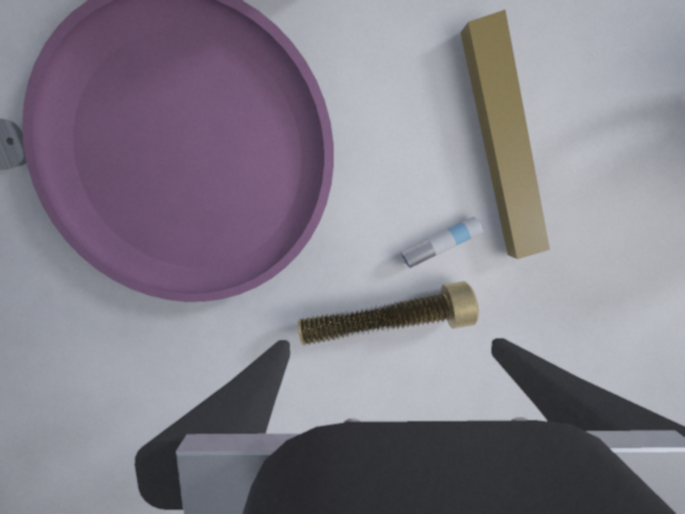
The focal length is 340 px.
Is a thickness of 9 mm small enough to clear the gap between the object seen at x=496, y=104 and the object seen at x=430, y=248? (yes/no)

yes

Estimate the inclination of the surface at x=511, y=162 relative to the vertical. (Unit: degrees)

90

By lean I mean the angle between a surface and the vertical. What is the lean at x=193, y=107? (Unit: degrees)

90

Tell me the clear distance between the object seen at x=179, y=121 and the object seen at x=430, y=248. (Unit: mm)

49

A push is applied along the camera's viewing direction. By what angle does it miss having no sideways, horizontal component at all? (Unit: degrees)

12

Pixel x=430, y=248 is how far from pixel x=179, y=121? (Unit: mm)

148

